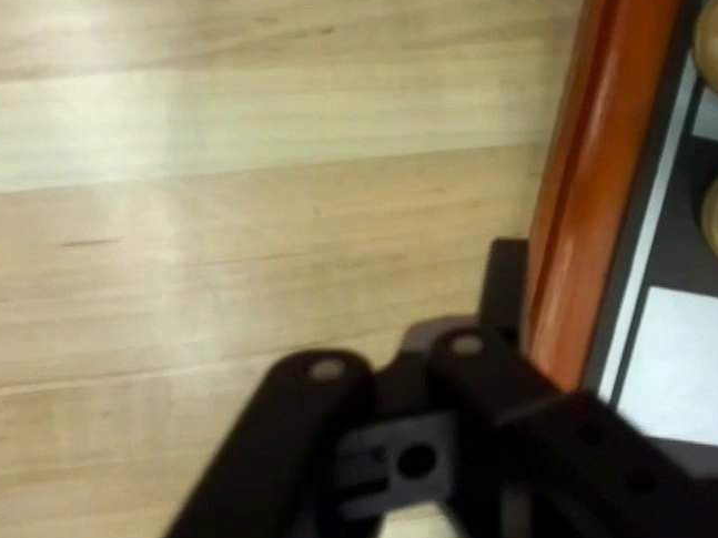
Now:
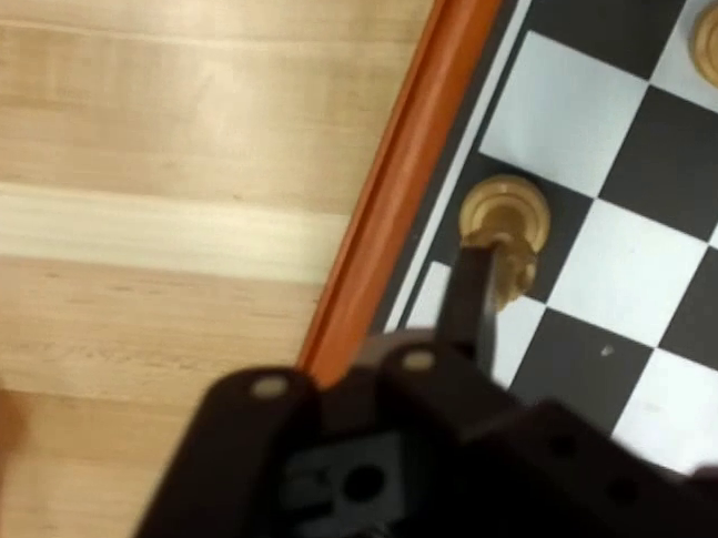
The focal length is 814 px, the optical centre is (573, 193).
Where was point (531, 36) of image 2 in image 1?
[652, 294]
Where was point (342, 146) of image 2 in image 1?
hidden
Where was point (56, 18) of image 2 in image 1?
[58, 373]
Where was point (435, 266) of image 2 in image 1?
out of view
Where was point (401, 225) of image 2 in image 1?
hidden
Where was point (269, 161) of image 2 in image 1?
hidden
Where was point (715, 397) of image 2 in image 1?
out of view
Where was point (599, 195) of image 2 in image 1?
out of view
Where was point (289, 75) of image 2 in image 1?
hidden
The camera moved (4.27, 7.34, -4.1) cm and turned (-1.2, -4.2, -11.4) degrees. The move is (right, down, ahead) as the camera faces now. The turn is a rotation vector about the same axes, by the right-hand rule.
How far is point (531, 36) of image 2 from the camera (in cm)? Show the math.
Same point in image 1: (652, 294)
Lens distortion: small
Corrected for the turn = (652, 294) rotated by (1.2, 4.2, 11.4) degrees = (692, 297)
Disparity in y = 297 - 36 = 261 px
Pixels from centre = 297 - 193 = 104 px
Depth = (focal length * move down - pixels from centre * move ahead) / disparity = (814 * 7.34 - 104 * (-4.1)) / 261 = (5974.76 - (-426.4)) / 261 = 6401.16 / 261 = 24.5 cm
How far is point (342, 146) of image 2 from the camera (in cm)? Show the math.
Same point in image 1: hidden, so can't triangulate
Depth by eye: about 27.4 cm
